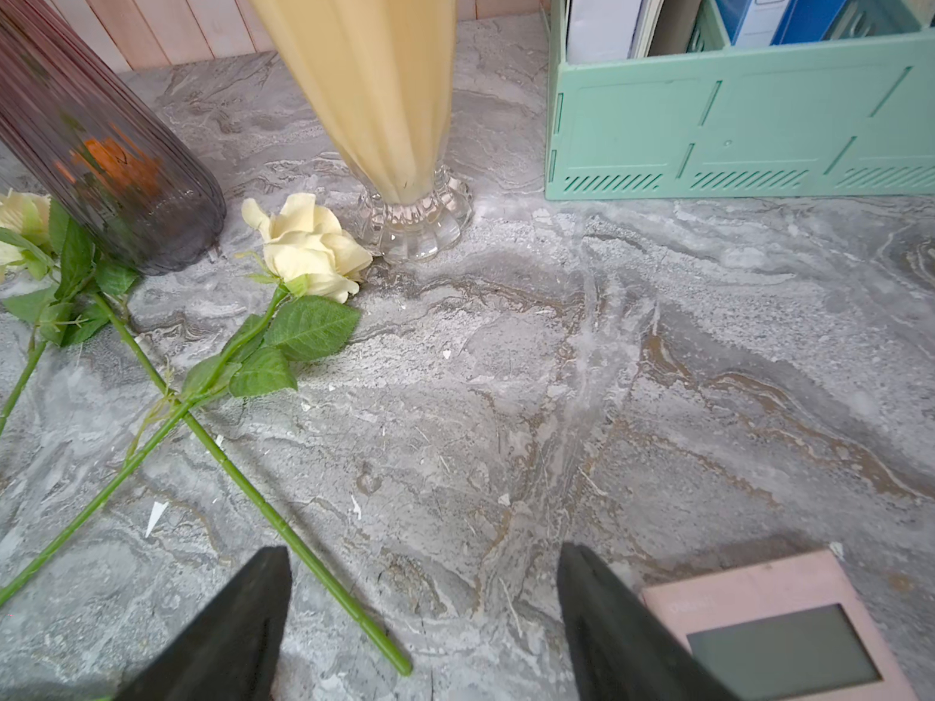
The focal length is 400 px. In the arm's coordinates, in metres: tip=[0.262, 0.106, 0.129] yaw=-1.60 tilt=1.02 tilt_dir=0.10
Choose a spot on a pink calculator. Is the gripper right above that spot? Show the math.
Pink calculator: at (778, 627)
Spot straight below the gripper: (476, 583)
Offset right in the picture ≈ 0.118 m
Offset up in the picture ≈ -0.014 m
Picture right, in the arm's axes = (cos(yaw), sin(yaw)) = (cos(-1.60), sin(-1.60)) = (-0.029, -1.000)
Picture up, in the arm's axes = (-sin(yaw), cos(yaw)) = (1.000, -0.029)
Move = offset right × picture right + offset up × picture up = 0.118 × (-0.029, -1.000) + (-0.014) × (1.000, -0.029) = (-0.017, -0.118) m
Goal = tip + move = (0.262, 0.106) + (-0.017, -0.118) = (0.245, -0.012) m
Length of the move = √((-0.017)² + (-0.118)²) = 0.119 m
Lined up (within 0.02 m)? 0.119 ≥ 0.02, so no
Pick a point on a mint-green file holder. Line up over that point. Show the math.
Mint-green file holder: at (897, 112)
Spot straight below the gripper: (476, 583)
Offset right in the picture ≈ 0.235 m
Offset up in the picture ≈ 0.198 m
Picture right, in the arm's axes = (cos(yaw), sin(yaw)) = (cos(-1.60), sin(-1.60)) = (-0.029, -1.000)
Picture up, in the arm's axes = (-sin(yaw), cos(yaw)) = (1.000, -0.029)
Move = offset right × picture right + offset up × picture up = 0.235 × (-0.029, -1.000) + 0.198 × (1.000, -0.029) = (0.191, -0.241) m
Goal = tip + move = (0.262, 0.106) + (0.191, -0.241) = (0.453, -0.135) m
Length of the move = √(0.191² + (-0.241)²) = 0.308 m
Lined up already (within 0.02 m)? 0.308 ≥ 0.02, so no
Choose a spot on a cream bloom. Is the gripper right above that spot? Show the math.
Cream bloom: at (308, 246)
Spot straight below the gripper: (476, 583)
Offset right in the picture ≈ -0.092 m
Offset up in the picture ≈ 0.169 m
Picture right, in the arm's axes = (cos(yaw), sin(yaw)) = (cos(-1.60), sin(-1.60)) = (-0.029, -1.000)
Picture up, in the arm's axes = (-sin(yaw), cos(yaw)) = (1.000, -0.029)
Move = offset right × picture right + offset up × picture up = -0.092 × (-0.029, -1.000) + 0.169 × (1.000, -0.029) = (0.172, 0.087) m
Goal = tip + move = (0.262, 0.106) + (0.172, 0.087) = (0.434, 0.193) m
Length of the move = √(0.172² + 0.087²) = 0.193 m
Lined up (within 0.02 m)? 0.193 ≥ 0.02, so no
